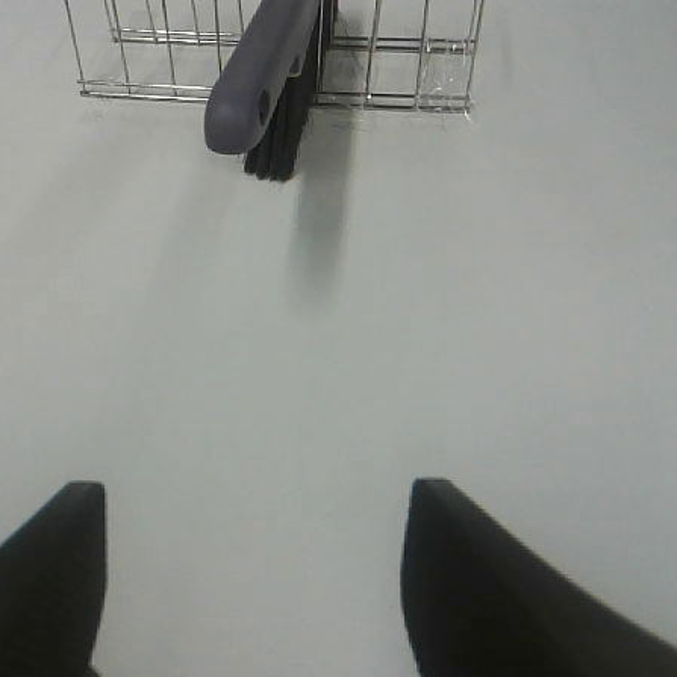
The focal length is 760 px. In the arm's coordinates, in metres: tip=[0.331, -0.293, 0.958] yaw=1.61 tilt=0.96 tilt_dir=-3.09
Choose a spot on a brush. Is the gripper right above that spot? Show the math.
Brush: at (261, 68)
Spot straight below the gripper: below the picture
Gap right in the picture ≈ 0.007 m
Gap up in the picture ≈ 0.276 m
Picture right, in the arm's axes = (cos(yaw), sin(yaw)) = (cos(1.61), sin(1.61)) = (-0.039, 0.999)
Picture up, in the arm's axes = (-sin(yaw), cos(yaw)) = (-0.999, -0.039)
Move = gap right × picture right + gap up × picture up = 0.007 × (-0.039, 0.999) + 0.276 × (-0.999, -0.039) = (-0.276, -0.004) m
Goal = tip + move = (0.331, -0.293) + (-0.276, -0.004) = (0.055, -0.297) m
Distance to move = √((-0.276)² + (-0.004)²) = 0.276 m
Lined up (within 0.02 m)? 0.276 ≥ 0.02, so no
